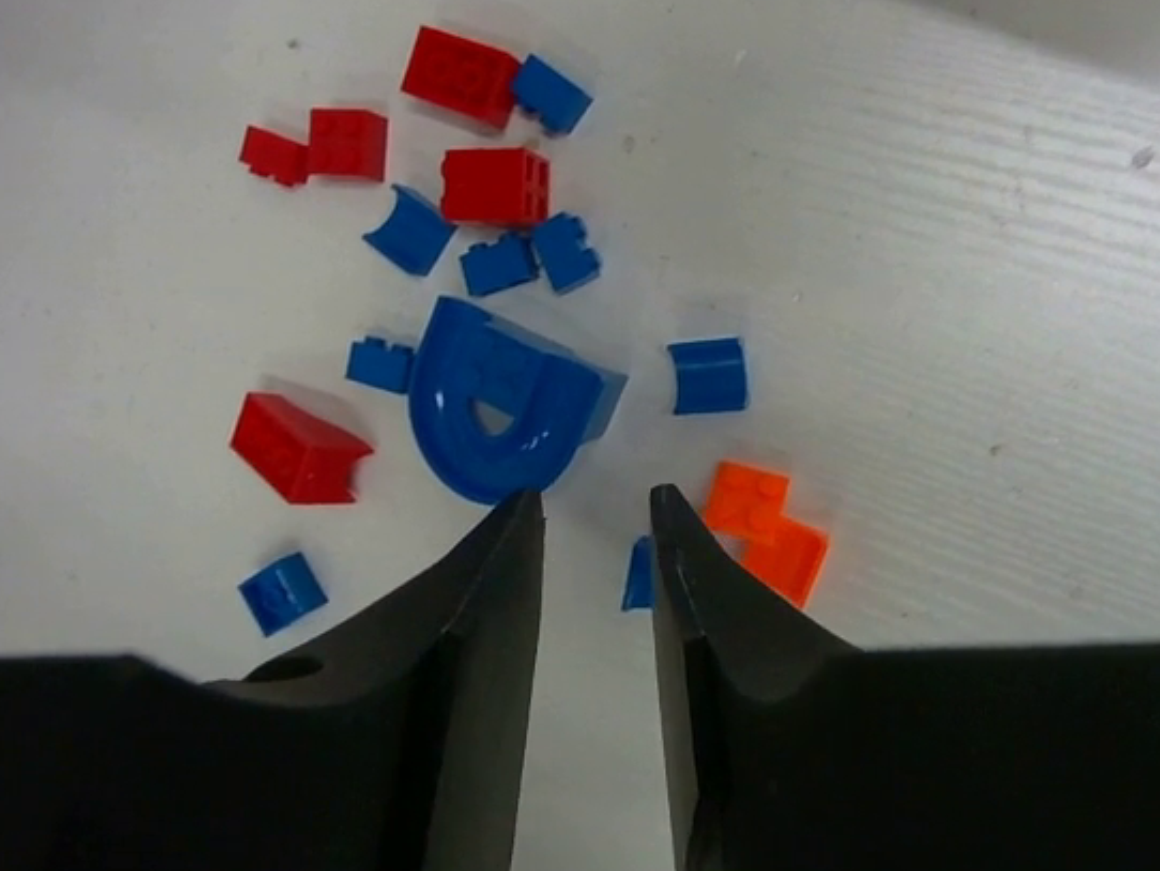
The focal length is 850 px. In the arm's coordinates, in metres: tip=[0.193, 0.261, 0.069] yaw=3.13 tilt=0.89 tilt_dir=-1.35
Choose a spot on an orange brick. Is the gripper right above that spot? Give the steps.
Orange brick: pixel (745, 497)
Going straight down, the gripper lands at: (659, 476)
Error right in the picture ≈ 0.020 m
Error up in the picture ≈ -0.004 m
Picture right, in the arm's axes = (cos(yaw), sin(yaw)) = (cos(3.13), sin(3.13)) = (-1.000, 0.012)
Picture up, in the arm's axes = (-sin(yaw), cos(yaw)) = (-0.012, -1.000)
Move = error right · picture right + error up · picture up = 0.020 · (-1.000, 0.012) + (-0.004) · (-0.012, -1.000) = (-0.020, 0.004) m
Goal = tip + move = (0.193, 0.261) + (-0.020, 0.004) = (0.173, 0.265) m
Distance to move = √((-0.020)² + 0.004²) = 0.02040 m
Lined up (within 0.02 m)? 0.02040 ≥ 0.02, so no
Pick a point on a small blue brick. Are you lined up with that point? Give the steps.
Small blue brick: pixel (281, 591)
Going straight down, the gripper lands at: (659, 476)
Error right in the picture ≈ -0.099 m
Error up in the picture ≈ -0.030 m
Picture right, in the arm's axes = (cos(yaw), sin(yaw)) = (cos(3.13), sin(3.13)) = (-1.000, 0.012)
Picture up, in the arm's axes = (-sin(yaw), cos(yaw)) = (-0.012, -1.000)
Move = error right · picture right + error up · picture up = -0.099 · (-1.000, 0.012) + (-0.030) · (-0.012, -1.000) = (0.099, 0.029) m
Goal = tip + move = (0.193, 0.261) + (0.099, 0.029) = (0.292, 0.290) m
Distance to move = √(0.099² + 0.029²) = 0.103 m
Lined up (within 0.02 m)? 0.103 ≥ 0.02, so no
